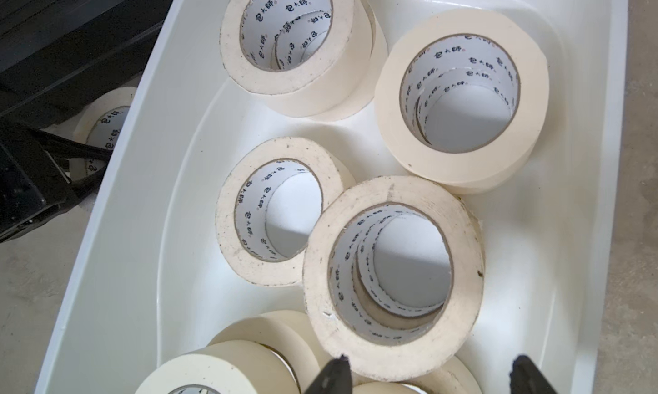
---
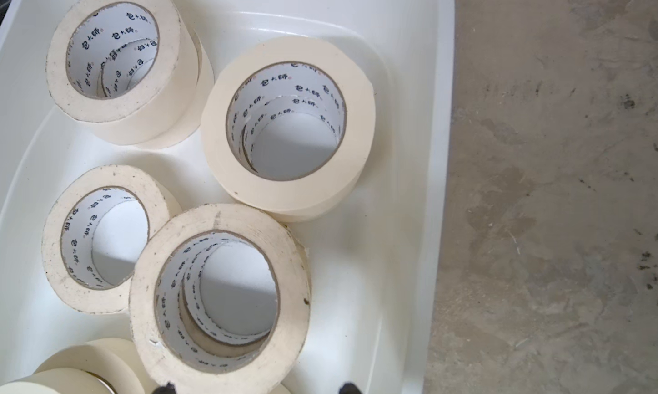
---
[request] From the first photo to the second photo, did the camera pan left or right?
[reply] right
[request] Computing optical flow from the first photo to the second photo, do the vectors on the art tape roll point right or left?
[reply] left
